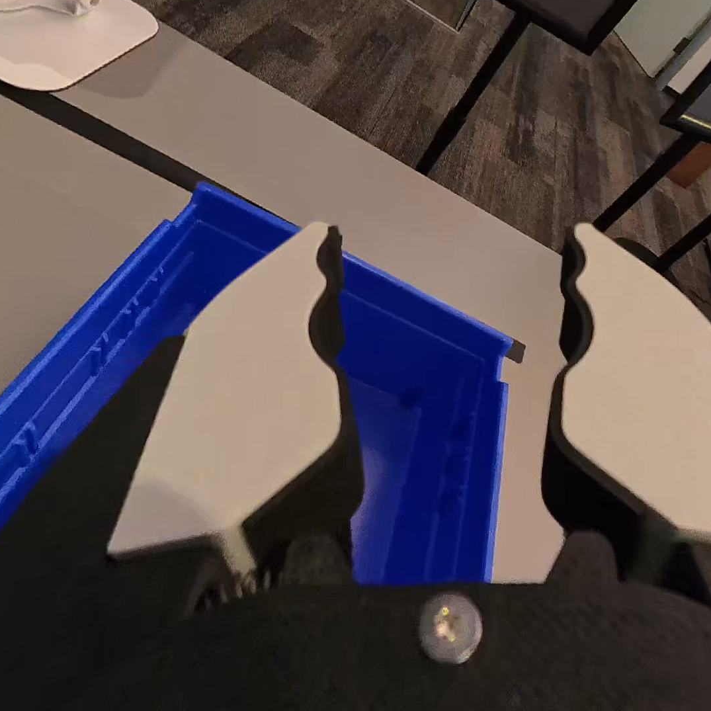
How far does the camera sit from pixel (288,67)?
Approximately 1.72 m
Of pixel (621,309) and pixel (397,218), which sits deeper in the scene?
Pixel (397,218)
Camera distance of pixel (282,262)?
Approximately 0.11 m
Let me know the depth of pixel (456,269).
Approximately 0.50 m
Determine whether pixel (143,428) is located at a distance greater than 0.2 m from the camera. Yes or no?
No
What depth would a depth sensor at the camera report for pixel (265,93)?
Approximately 0.52 m
